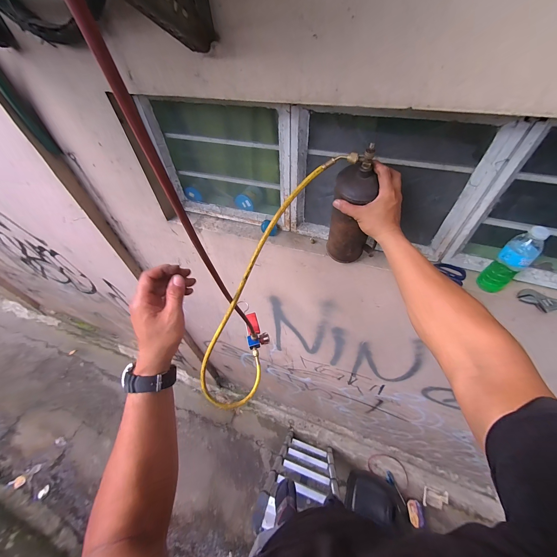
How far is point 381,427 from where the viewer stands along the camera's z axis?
1.87 metres

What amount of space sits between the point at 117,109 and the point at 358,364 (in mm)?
1318

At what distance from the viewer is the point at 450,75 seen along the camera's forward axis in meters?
0.36

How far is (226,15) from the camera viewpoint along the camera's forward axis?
399 mm

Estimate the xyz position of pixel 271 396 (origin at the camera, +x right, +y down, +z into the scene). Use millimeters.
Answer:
(-68, 1176, 2444)

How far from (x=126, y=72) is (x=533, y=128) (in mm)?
806

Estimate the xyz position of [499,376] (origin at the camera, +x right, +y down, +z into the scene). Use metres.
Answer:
(0.254, 0.112, 0.281)

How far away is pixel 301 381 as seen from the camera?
1735 mm

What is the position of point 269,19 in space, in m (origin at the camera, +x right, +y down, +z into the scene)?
(-0.014, -0.408, 0.386)

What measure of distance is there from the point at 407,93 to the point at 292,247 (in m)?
0.46

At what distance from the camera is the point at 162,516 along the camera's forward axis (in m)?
0.32

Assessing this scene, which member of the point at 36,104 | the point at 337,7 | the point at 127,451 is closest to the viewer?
the point at 127,451

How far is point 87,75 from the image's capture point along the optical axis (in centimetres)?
57.4

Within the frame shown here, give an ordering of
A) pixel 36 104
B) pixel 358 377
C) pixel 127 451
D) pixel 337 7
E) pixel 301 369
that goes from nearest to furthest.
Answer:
pixel 127 451 < pixel 337 7 < pixel 36 104 < pixel 358 377 < pixel 301 369

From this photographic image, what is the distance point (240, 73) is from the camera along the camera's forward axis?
45.5 cm

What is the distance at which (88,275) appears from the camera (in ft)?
5.79

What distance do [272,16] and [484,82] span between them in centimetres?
33.3

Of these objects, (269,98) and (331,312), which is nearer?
(269,98)

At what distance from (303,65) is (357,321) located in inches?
31.33

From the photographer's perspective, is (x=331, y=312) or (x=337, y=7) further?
(x=331, y=312)

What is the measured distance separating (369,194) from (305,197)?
11.01 inches

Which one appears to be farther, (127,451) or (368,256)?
(368,256)

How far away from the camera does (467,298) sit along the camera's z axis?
36.1 centimetres
